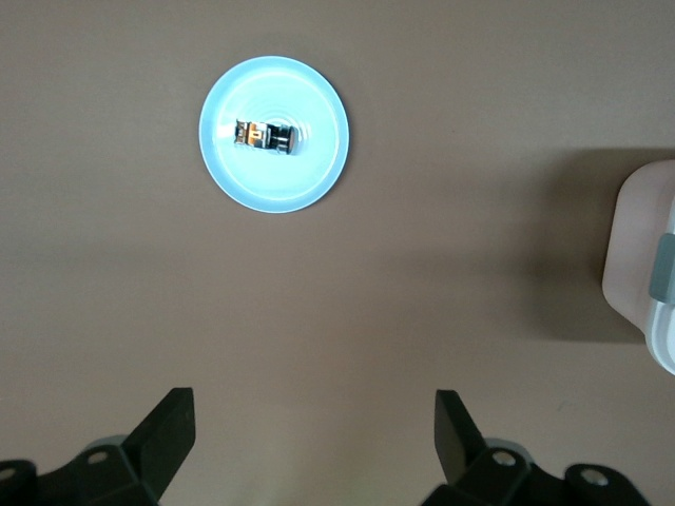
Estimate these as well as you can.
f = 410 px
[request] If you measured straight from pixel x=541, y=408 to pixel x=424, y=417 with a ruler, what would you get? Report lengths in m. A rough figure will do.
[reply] 0.17 metres
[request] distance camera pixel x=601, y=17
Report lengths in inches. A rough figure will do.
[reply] 18 inches
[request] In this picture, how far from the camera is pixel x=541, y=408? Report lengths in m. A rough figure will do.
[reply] 0.59 metres
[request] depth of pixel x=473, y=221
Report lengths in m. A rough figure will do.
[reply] 0.53 metres
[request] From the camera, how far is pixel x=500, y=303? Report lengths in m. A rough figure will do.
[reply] 0.55 metres
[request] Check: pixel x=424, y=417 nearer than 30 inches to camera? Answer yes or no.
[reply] yes
